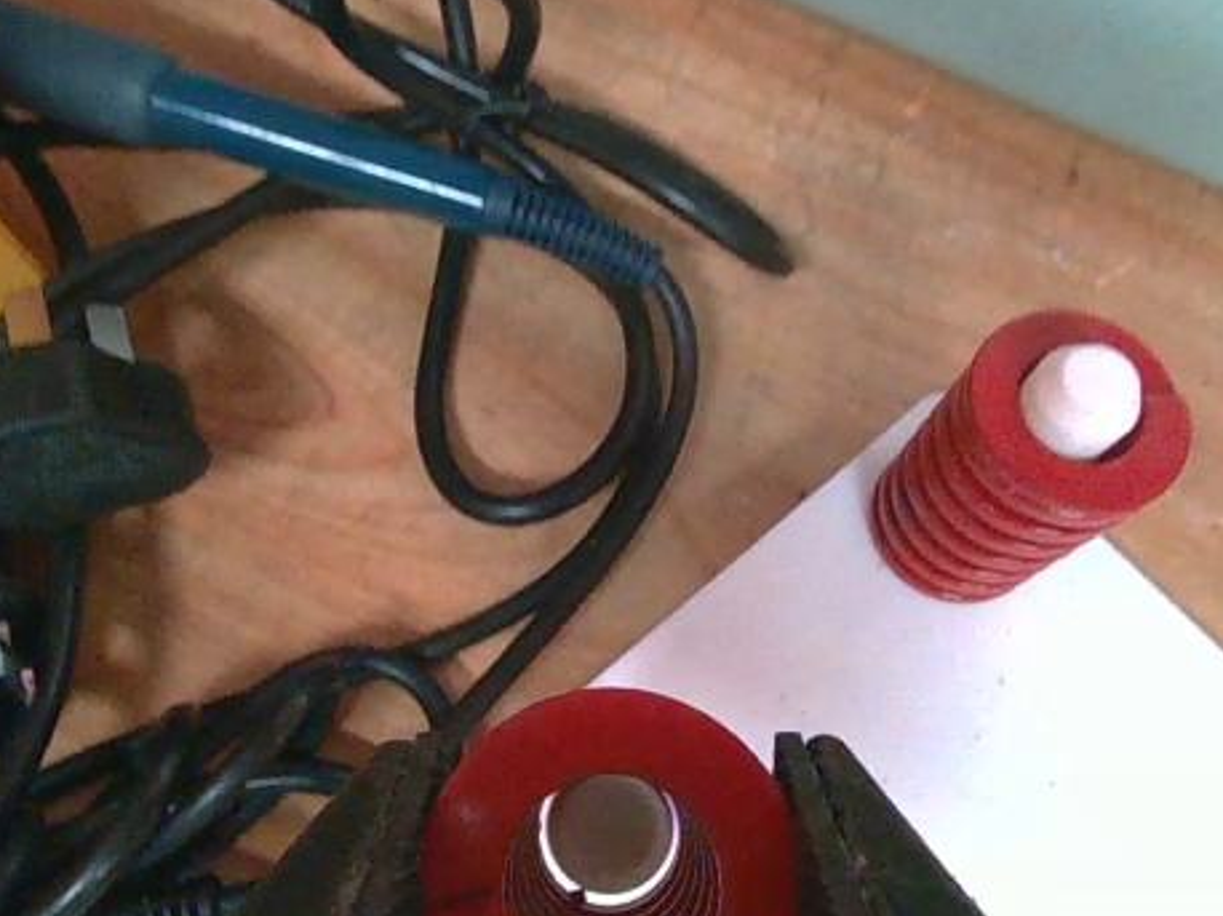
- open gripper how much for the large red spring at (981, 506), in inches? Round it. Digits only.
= 1
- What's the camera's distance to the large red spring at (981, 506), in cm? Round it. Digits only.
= 14
